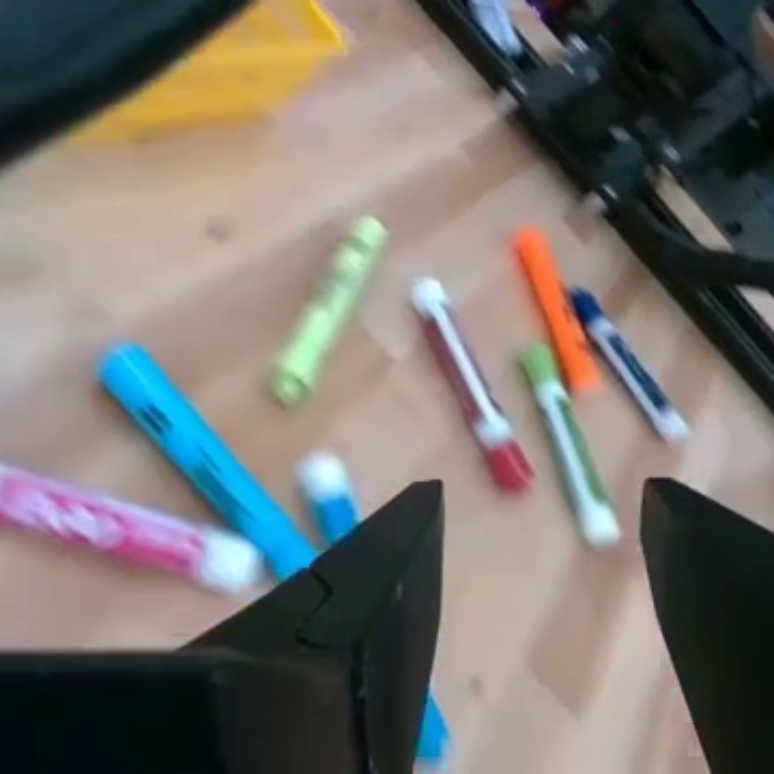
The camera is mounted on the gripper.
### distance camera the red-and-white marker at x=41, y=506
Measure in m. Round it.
around 0.21 m

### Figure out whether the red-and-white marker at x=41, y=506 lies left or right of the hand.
left

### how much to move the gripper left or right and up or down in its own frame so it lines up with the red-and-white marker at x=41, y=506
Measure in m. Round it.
0.15 m left; 0.05 m down

